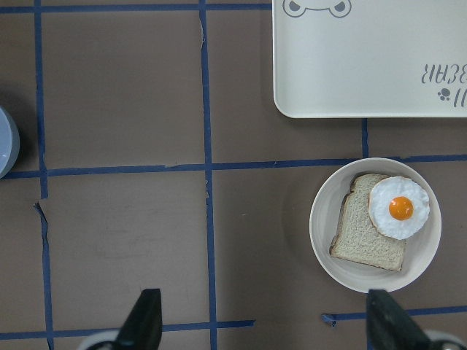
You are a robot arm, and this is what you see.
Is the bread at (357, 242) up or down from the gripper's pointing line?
It's down in the gripper's frame.
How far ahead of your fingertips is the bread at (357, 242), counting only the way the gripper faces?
Around 32.8 cm to go.
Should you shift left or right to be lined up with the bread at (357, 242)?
I'm going with right.
